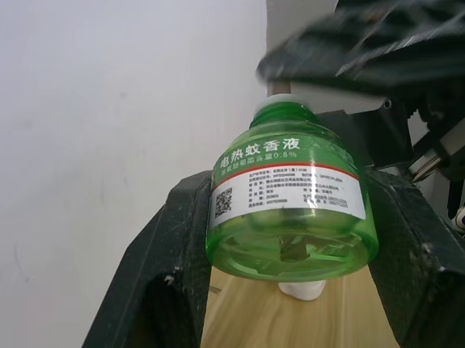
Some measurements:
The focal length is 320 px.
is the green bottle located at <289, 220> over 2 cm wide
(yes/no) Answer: Yes
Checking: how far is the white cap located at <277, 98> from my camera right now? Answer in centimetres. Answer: 9.3
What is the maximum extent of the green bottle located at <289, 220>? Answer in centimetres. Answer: 5.2
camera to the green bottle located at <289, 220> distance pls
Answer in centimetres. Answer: 6.3
